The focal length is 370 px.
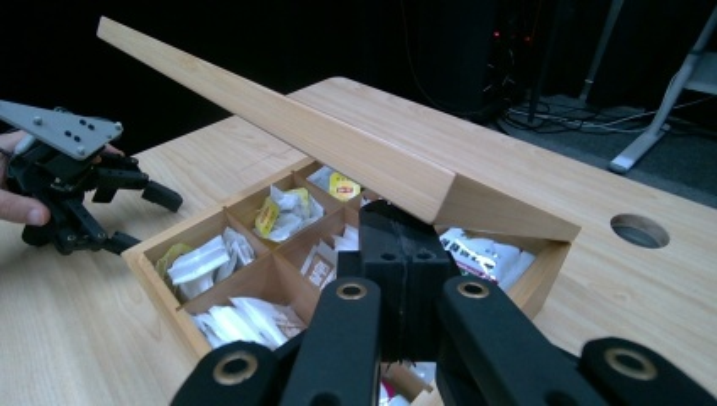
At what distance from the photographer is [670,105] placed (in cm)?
154.2

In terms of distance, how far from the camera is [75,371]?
27.6 cm

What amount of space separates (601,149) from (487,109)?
539mm

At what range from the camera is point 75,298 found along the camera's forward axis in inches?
12.95

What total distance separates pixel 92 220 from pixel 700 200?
1.848m

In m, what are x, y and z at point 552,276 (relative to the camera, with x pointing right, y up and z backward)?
(0.135, -0.050, -0.253)

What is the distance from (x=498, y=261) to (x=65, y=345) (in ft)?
1.119

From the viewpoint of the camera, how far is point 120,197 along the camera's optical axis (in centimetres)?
44.4

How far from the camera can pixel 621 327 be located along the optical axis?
0.926ft

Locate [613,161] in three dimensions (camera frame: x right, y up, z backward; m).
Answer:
(1.069, 0.178, -1.522)

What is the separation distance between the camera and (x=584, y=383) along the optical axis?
0.047m

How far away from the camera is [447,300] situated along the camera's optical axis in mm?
69

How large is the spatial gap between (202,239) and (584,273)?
329 millimetres

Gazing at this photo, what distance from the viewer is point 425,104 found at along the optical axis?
188.1 cm

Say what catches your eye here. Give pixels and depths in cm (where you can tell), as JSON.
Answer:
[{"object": "tea bags", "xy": [210, 257], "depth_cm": 25.6}, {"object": "raised lid", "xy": [339, 144]}]

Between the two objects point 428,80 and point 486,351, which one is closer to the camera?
point 486,351

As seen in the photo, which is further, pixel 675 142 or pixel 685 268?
pixel 675 142

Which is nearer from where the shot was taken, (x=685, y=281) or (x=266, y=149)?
(x=685, y=281)
